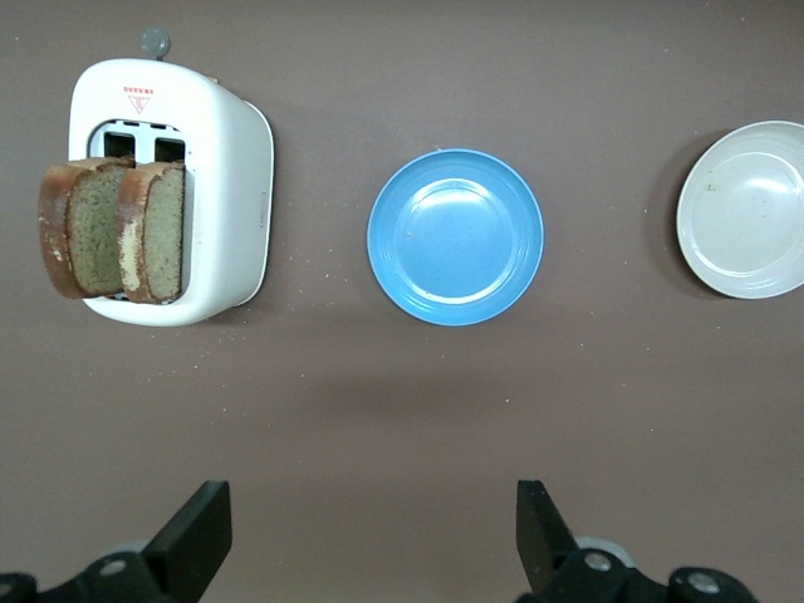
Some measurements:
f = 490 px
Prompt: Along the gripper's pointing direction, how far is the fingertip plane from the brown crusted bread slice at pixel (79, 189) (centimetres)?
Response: approximately 18.9 centimetres

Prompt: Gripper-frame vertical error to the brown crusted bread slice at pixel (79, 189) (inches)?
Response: up: 5.1 inches

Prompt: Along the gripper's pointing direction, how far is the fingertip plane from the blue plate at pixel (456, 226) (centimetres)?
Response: approximately 41.1 centimetres

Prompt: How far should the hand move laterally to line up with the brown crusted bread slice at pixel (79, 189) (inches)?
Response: left: 8.7 inches

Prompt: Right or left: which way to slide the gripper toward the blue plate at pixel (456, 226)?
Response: right

